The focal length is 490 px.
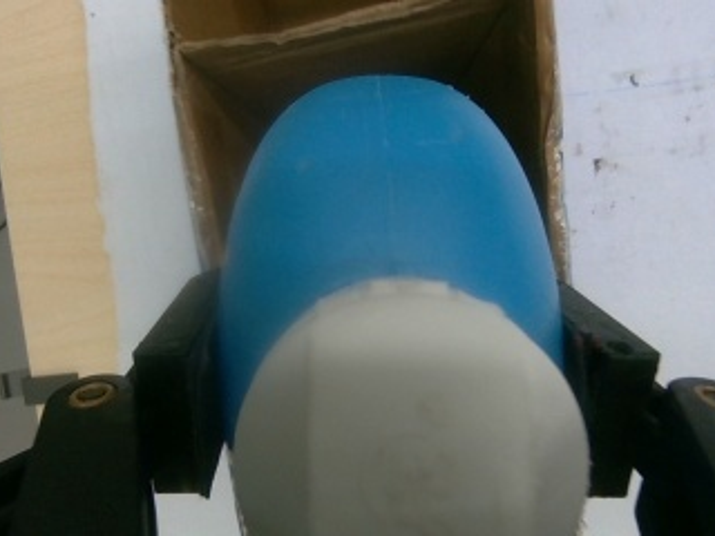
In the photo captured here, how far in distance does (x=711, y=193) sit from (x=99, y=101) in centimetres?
37.5

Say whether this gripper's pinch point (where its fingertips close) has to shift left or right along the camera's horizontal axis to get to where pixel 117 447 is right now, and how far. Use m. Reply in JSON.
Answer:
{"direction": "left", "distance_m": 0.031}

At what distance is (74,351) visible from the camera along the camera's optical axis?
33.6cm

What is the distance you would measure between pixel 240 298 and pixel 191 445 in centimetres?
2.3

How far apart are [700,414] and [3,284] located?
1271 millimetres

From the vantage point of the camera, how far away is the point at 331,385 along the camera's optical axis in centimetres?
5.5

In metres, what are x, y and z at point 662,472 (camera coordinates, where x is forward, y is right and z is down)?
(0.070, 0.042, 0.028)

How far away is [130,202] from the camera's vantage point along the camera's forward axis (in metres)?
0.311

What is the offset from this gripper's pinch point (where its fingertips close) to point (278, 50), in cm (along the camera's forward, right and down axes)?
(2.1, -2.4, -6.9)

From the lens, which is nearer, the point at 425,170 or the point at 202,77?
the point at 425,170

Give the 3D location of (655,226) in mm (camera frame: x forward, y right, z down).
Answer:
(287, 169, -24)

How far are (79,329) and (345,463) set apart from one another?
346 millimetres

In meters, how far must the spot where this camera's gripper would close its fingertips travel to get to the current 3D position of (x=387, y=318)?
0.054

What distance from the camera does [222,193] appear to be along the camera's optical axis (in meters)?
0.147

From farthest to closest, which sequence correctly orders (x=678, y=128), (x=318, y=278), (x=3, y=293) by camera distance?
(x=3, y=293) > (x=678, y=128) > (x=318, y=278)

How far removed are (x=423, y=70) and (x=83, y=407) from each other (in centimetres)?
14.6

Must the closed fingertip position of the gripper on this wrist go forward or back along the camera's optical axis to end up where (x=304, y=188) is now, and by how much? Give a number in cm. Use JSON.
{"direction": "back", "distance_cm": 3.8}

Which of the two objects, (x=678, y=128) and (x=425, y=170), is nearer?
(x=425, y=170)

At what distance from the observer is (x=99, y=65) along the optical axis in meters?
0.306

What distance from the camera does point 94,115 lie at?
1.015ft

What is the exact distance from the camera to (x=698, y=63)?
0.919 feet

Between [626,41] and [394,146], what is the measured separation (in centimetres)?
27.2

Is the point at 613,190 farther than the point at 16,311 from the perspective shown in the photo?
No

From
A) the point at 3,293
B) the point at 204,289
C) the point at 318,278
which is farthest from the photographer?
the point at 3,293

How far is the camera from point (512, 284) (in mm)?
75

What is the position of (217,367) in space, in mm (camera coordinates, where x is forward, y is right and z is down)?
(79, -23, 17)

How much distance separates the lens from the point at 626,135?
0.934 feet
